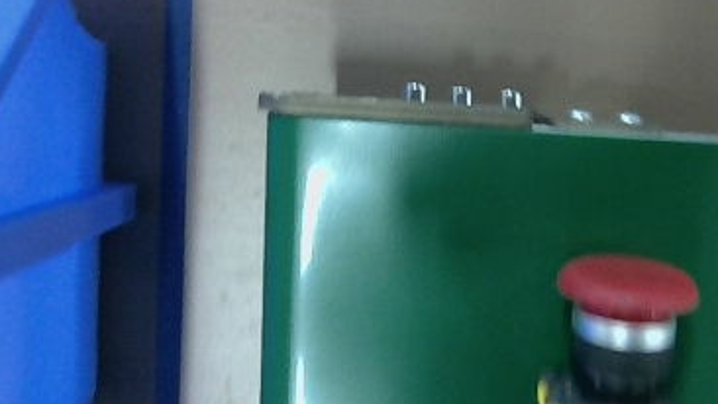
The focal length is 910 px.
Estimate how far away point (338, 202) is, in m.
0.275
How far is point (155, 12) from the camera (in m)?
0.336
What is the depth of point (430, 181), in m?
0.274
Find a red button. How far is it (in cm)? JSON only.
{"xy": [628, 289], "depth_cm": 26.7}
